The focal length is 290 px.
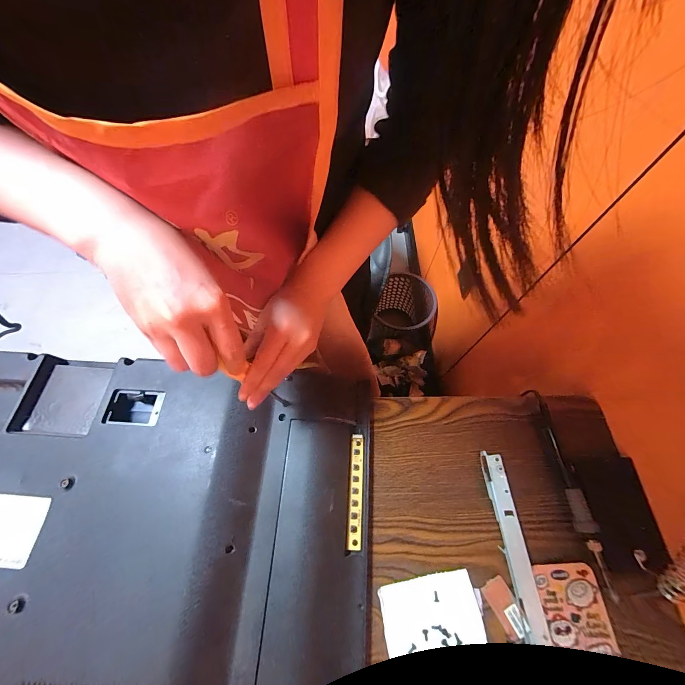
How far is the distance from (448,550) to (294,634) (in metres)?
0.179

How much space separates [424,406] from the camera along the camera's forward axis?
0.403 meters

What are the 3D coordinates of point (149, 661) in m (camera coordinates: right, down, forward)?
(-0.161, 0.266, 0.243)

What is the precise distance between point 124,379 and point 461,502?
17.14 inches

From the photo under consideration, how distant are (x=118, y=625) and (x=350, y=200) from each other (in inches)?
17.23

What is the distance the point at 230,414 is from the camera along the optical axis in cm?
33.5

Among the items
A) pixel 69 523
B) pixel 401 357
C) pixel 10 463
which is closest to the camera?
pixel 69 523

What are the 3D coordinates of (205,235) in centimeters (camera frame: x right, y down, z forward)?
(-9.6, -7.5, 20.5)

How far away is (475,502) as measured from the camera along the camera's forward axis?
1.129ft

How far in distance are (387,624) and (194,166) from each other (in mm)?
428

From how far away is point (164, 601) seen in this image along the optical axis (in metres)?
0.261

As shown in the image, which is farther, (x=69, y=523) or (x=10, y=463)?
(x=10, y=463)

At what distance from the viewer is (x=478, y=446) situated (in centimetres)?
36.9

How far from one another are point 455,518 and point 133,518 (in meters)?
0.346

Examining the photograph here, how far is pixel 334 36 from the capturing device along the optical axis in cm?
12.8

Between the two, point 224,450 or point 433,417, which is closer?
point 224,450

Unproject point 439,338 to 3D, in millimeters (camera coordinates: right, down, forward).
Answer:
(343, -14, 1029)

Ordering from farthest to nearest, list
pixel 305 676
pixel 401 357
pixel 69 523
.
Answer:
pixel 401 357
pixel 69 523
pixel 305 676

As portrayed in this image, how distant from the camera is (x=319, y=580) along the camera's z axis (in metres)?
0.293

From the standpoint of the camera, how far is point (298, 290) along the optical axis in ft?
1.031

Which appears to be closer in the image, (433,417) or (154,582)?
(154,582)

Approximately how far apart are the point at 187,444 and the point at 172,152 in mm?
284

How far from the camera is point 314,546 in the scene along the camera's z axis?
11.94 inches
